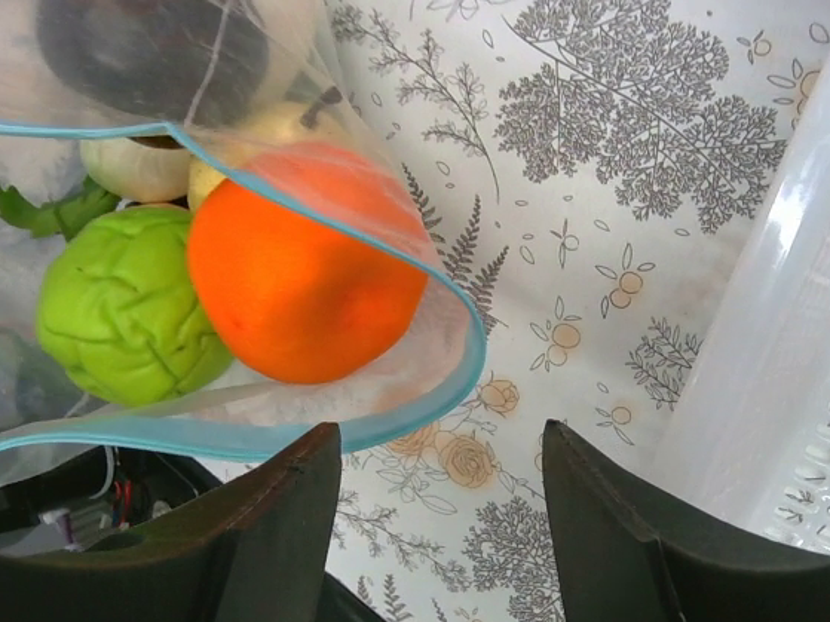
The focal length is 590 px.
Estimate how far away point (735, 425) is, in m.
0.153
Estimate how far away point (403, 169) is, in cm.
28.9
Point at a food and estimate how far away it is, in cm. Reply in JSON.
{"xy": [123, 322], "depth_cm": 17.8}
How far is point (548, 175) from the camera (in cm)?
25.8
